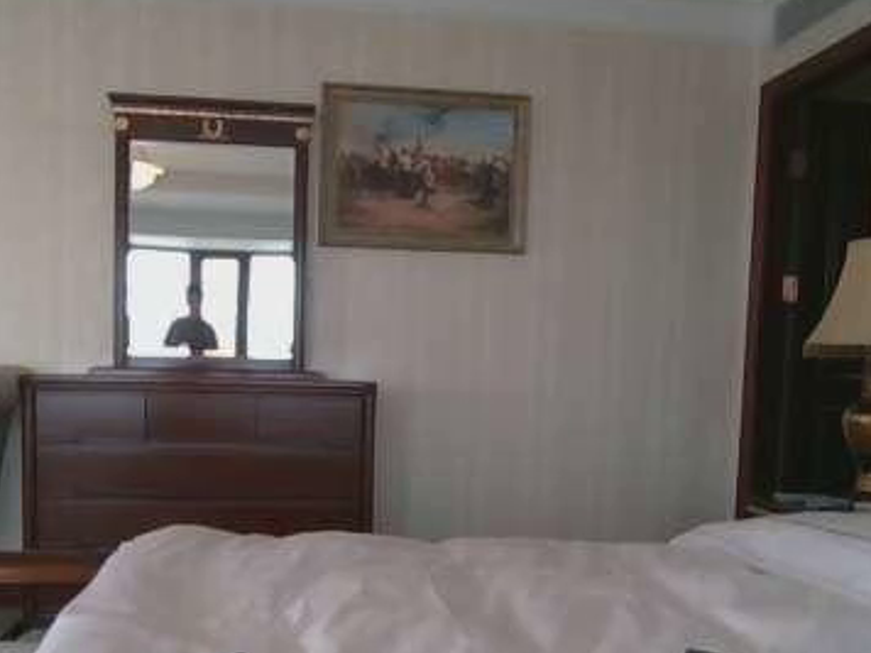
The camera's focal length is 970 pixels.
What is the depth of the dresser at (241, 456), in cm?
315.9
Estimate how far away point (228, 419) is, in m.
3.206
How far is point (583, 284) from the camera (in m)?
3.854
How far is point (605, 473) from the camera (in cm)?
393.5
